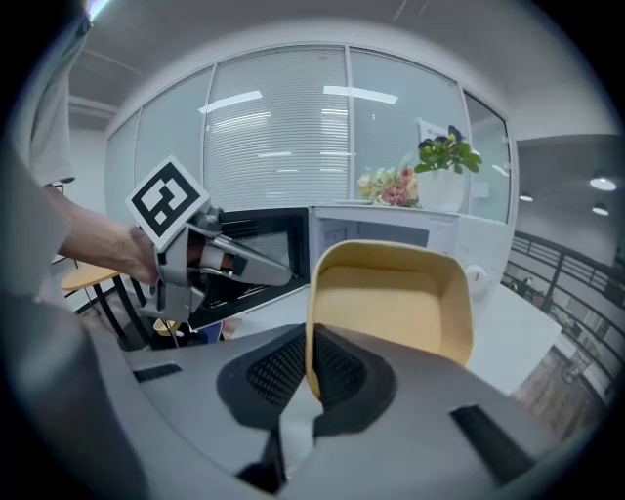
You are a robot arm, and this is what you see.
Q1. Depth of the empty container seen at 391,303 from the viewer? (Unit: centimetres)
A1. Approximately 14.1 cm.

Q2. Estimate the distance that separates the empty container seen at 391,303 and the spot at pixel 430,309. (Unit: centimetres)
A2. Approximately 5.7 cm.

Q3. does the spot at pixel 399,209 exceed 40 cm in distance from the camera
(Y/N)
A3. N.

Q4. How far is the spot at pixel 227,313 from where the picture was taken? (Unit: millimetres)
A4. Approximately 299 mm.

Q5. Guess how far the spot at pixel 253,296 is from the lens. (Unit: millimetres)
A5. Approximately 342 mm.

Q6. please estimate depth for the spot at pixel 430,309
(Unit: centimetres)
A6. Approximately 14.1 cm.

